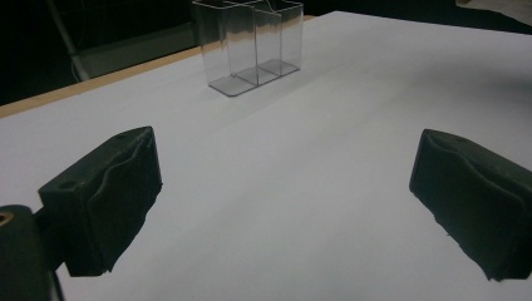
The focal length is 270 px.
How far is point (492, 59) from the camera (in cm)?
40.4
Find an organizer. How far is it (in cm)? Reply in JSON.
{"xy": [250, 30], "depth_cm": 31.1}
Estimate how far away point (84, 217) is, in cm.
6.0
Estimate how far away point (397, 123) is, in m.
0.276
